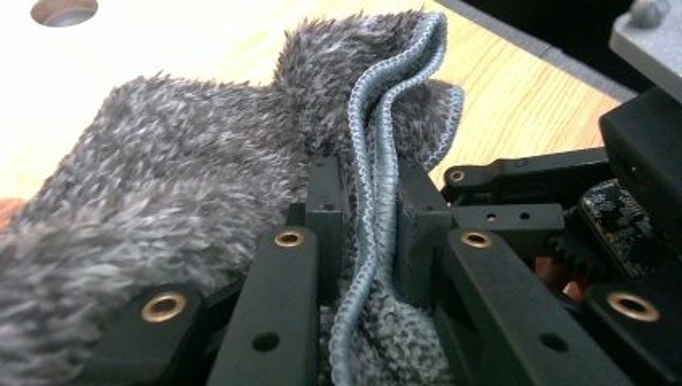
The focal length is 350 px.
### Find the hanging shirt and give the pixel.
I'd need a view that shows the hanging shirt, and this one doesn't.

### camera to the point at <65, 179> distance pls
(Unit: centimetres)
roughly 10.5 cm

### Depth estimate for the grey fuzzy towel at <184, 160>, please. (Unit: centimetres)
roughly 11.6 cm

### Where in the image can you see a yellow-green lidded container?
There isn't a yellow-green lidded container in this view.

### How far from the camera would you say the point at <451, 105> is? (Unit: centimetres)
roughly 12.5 cm

